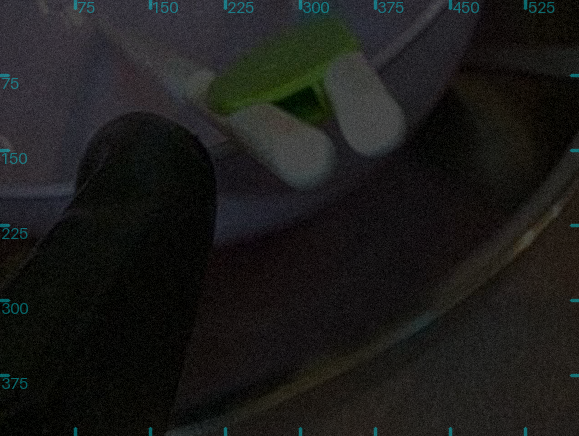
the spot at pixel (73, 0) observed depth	7.8 in
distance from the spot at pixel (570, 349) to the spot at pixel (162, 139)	3.2 in
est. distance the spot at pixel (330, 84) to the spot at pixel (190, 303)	1.4 in
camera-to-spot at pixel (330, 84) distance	4.1 in
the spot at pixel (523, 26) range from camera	6.9 in
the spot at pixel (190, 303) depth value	3.7 in
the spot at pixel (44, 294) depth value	2.8 in
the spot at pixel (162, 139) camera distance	3.9 in
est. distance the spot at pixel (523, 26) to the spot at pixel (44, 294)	5.6 in
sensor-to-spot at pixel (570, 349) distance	5.1 in
